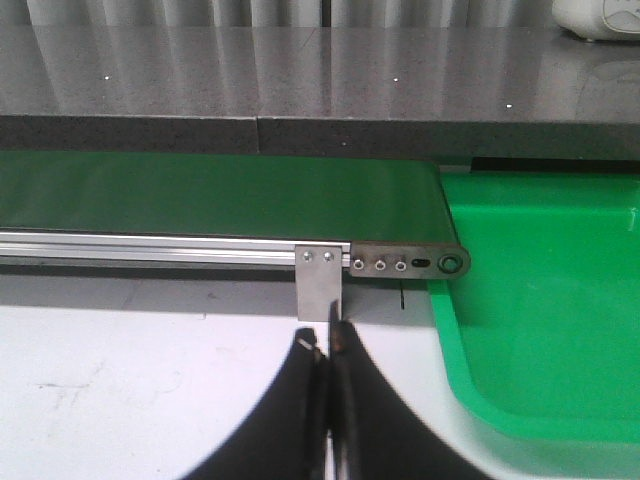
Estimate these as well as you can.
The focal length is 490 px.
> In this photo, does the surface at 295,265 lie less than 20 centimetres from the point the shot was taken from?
no
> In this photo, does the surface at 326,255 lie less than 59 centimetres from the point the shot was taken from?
yes
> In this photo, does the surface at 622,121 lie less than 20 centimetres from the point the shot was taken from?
no
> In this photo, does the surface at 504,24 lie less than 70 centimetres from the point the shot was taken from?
no
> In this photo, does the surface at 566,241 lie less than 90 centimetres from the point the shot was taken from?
yes
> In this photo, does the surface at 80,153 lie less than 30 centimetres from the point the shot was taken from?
no
